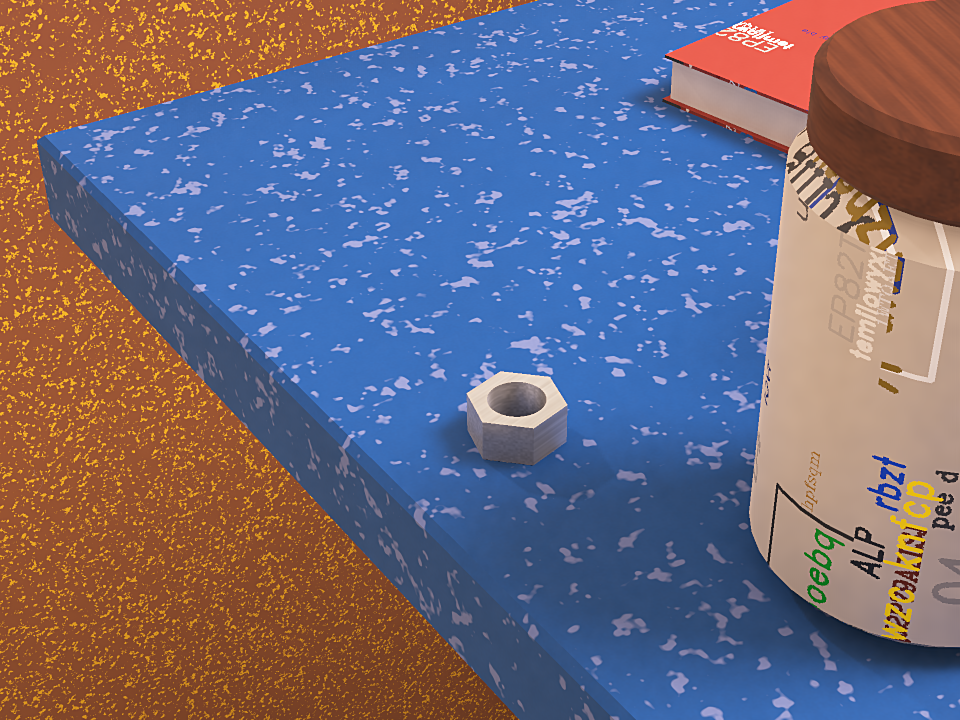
camera to pixel (933,130) distance pls
Use mm. Answer in JSON.
Answer: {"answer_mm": 244}
What's the as-the-crow-flies distance from the nut at (516,418) to pixel (764,541), in mm? Answer in JSON.
Answer: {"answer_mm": 61}
Report the depth value at the nut at (516,418). Use mm. Answer in JSON.
Answer: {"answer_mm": 342}
Which one is deeper in the image, pixel (764,541) or pixel (948,118)? Answer in JSON.
Answer: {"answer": "pixel (764,541)"}
